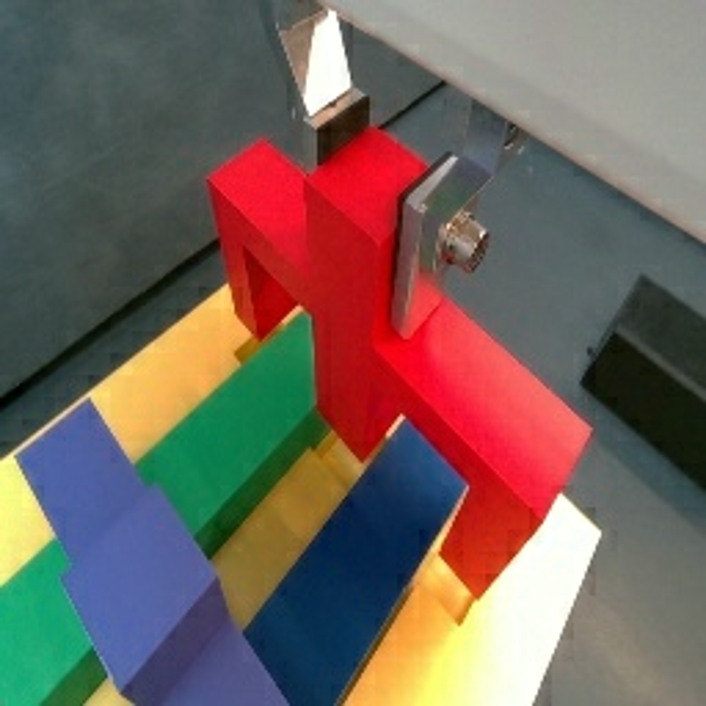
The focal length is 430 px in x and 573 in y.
Q1. What's the depth to the spot at pixel [282, 591]? Answer in m. Roughly is fine. Tell me briefly.
A1. Approximately 0.16 m.

Q2. Let me know the depth of the spot at pixel [81, 117]. Answer in m. Roughly is fine. Answer in a sentence.
A2. It's roughly 0.30 m from the lens.

Q3. Along the optical axis, what's the offset from the spot at pixel [216, 456] to the spot at pixel [252, 139]? Answer in m. Roughly is fine. Answer in a sentence.
A3. The spot at pixel [252, 139] is 0.19 m farther back.

Q4. What depth would a depth sensor at the camera report for the spot at pixel [552, 122]? Answer in m. Roughly is fine. Answer in a sentence.
A4. Its depth is about 0.07 m.

Q5. Find the distance between the spot at pixel [244, 222] and the camera. Answer in m. Roughly is fine. Answer in a sentence.
A5. I'd estimate 0.17 m.

Q6. I'm checking: the spot at pixel [635, 577] further than 0.5 m from the camera?
A6. no

Q7. How far apart are the spot at pixel [552, 122] and the spot at pixel [216, 456] in real space, point to point? Answer in m. Roughly is fine. Tell me briefly.
A7. Estimated: 0.16 m.

